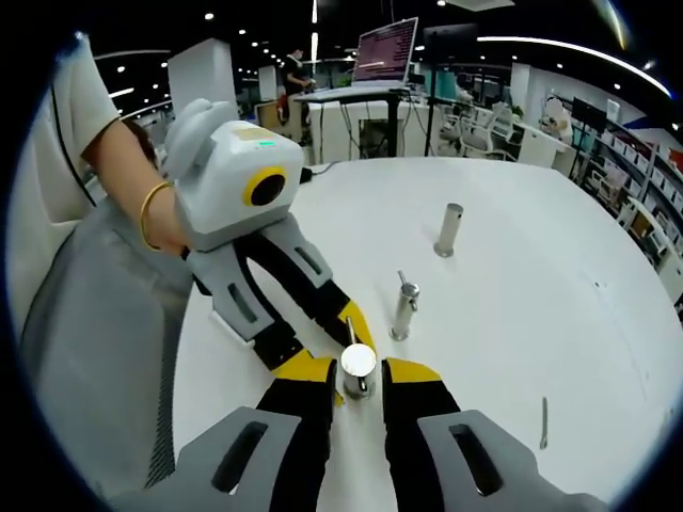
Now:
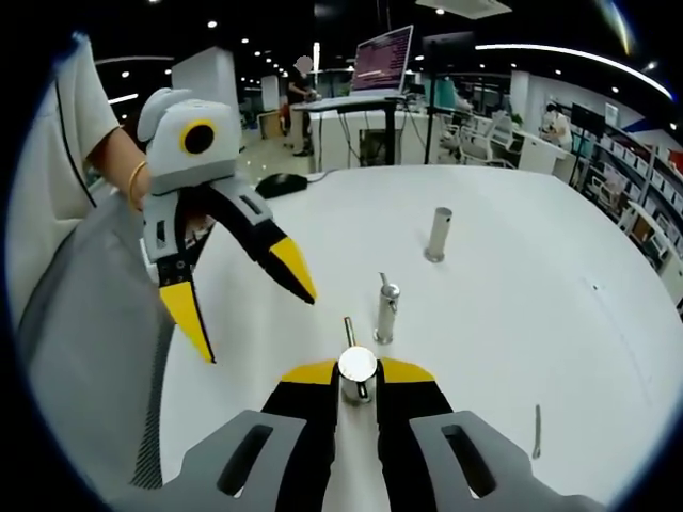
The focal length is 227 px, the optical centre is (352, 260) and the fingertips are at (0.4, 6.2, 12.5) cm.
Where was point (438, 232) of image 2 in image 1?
[449, 228]
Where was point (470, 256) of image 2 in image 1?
[478, 252]
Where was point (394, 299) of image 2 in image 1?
[414, 298]
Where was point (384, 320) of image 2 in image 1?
[401, 317]
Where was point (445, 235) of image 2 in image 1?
[456, 230]
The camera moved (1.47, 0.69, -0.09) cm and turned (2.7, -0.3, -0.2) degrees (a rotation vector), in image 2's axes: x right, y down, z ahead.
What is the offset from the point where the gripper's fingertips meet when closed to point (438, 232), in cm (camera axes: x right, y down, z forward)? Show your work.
In image 1: (449, 228)
Lens distortion: too large to triangulate
Estimated depth ~ 23.7 cm
Right of the camera ~ 9.5 cm
Down from the camera ~ -3.1 cm
Offset = (right, down, depth) - fingertips = (9.5, -3.1, 23.7) - (0.4, 6.2, 12.5) = (9.1, -9.3, 11.2) cm
Is that point where the fingertips would close? no
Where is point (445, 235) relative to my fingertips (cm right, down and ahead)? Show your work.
In image 1: (456, 230)
Lens distortion: too large to triangulate
Estimated depth ~ 23.8 cm
Right of the camera ~ 10.4 cm
Down from the camera ~ -2.9 cm
Offset = (right, down, depth) - fingertips = (10.4, -2.9, 23.8) - (0.4, 6.2, 12.5) = (10.0, -9.1, 11.3) cm
Is that point where the fingertips would close? no
